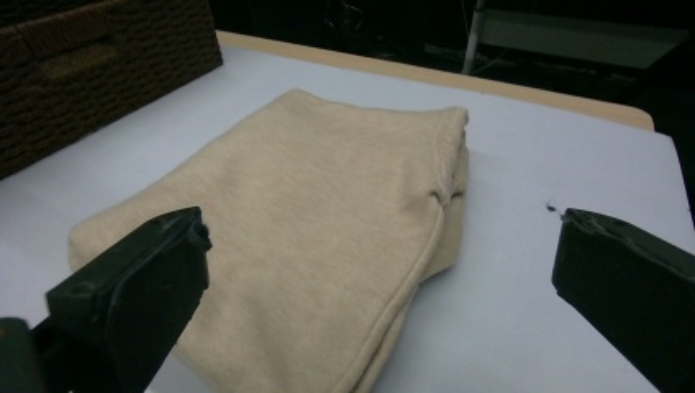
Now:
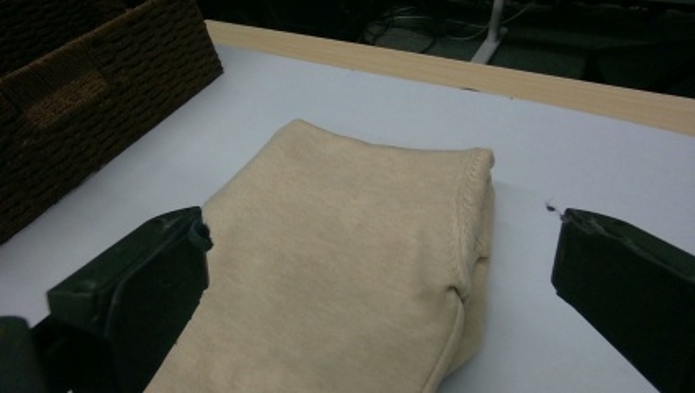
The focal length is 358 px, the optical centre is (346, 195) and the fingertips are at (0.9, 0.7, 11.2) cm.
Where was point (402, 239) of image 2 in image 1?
[389, 169]
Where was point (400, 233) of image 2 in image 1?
[388, 164]
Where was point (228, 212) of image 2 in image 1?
[232, 145]
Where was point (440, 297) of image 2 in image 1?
[423, 202]
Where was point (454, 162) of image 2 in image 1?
[435, 116]
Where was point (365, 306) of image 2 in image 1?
[355, 218]
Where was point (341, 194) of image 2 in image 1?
[335, 138]
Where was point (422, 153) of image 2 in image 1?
[406, 112]
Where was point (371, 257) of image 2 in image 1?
[361, 183]
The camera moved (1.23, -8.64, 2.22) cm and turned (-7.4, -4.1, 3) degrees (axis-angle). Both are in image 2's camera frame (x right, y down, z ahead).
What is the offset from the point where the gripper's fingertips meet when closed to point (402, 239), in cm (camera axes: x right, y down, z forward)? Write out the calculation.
In image 1: (389, 169)
Lens distortion: small
Without the rotation = (389, 169) rotated by (7.4, 4.1, -3) degrees = (414, 118)
Parallax in y = 118 - 239 = -121 px
Pixels from centre = 118 - 195 = -77 px
Depth = (focal length × move down - pixels from centre × move ahead) / parallax = (358 × (-8.64) - (-77) × 2.22) / (-121) = (-3093.12 - (-170.94)) / (-121) = -2922.18 / (-121) = 24.2 cm
Right of the camera = (x - centre x) × depth / focal length = (402 - 346) × 24.2 / 358 = 3.8 cm
Down from the camera = (y - centre y) × depth / focal length = (239 - 195) × 24.2 / 358 = 3.0 cm
Offset = (right, down, depth) - fingertips = (3.8, 3.0, 24.2) - (0.9, 0.7, 11.2) = (2.9, 2.3, 13.0) cm
Between the fingers? no
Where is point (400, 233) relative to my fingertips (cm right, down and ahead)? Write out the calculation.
In image 1: (388, 164)
Lens distortion: small
Without the rotation = (388, 164) rotated by (7.4, 4.1, -3) degrees = (412, 113)
Parallax in y = 113 - 233 = -120 px
Pixels from centre = 113 - 195 = -82 px
Depth = (focal length × move down - pixels from centre × move ahead) / parallax = (358 × (-8.64) - (-82) × 2.22) / (-120) = (-3093.12 - (-182.04)) / (-120) = -2911.08 / (-120) = 24.3 cm
Right of the camera = (x - centre x) × depth / focal length = (400 - 346) × 24.3 / 358 = 3.7 cm
Down from the camera = (y - centre y) × depth / focal length = (233 - 195) × 24.3 / 358 = 2.6 cm
Offset = (right, down, depth) - fingertips = (3.7, 2.6, 24.3) - (0.9, 0.7, 11.2) = (2.8, 1.9, 13.1) cm
Between the fingers? no
